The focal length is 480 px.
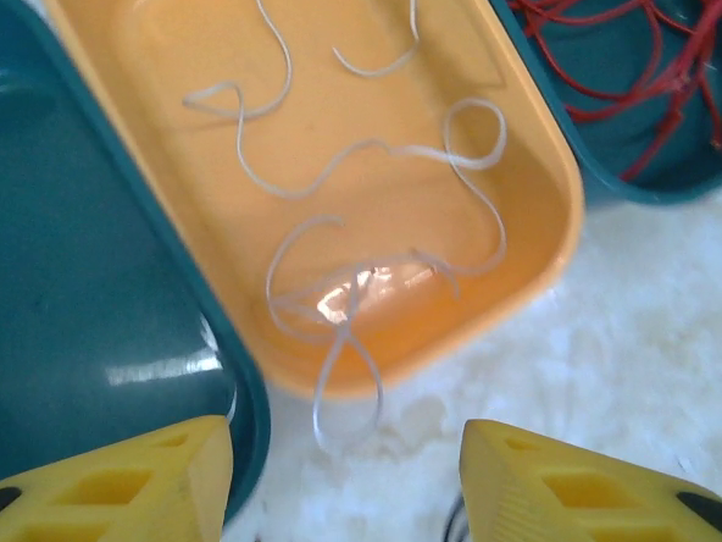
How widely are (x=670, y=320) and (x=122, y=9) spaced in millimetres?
343

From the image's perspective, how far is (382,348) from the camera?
0.225 m

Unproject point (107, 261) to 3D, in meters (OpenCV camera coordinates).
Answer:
(-0.125, -0.005, 0.232)

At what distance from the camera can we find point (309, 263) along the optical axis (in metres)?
0.249

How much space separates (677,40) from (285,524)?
0.353m

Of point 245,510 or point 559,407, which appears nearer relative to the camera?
point 245,510

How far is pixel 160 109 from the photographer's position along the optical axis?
239 mm

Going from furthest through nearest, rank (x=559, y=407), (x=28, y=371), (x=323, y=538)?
(x=559, y=407) > (x=323, y=538) > (x=28, y=371)

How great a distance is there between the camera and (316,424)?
0.248m

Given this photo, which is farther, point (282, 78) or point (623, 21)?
point (623, 21)

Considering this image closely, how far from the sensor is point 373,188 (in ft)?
0.843

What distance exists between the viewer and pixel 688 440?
280 millimetres

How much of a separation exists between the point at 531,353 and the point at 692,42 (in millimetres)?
167

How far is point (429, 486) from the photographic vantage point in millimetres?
256

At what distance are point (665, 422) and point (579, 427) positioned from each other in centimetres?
5.3

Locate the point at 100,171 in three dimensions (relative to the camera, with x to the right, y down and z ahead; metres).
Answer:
(-0.130, -0.050, 0.232)

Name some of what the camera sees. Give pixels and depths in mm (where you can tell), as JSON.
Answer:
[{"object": "teal tray", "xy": [601, 153]}, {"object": "yellow tray", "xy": [145, 79], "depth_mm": 238}]

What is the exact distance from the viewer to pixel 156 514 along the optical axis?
60mm
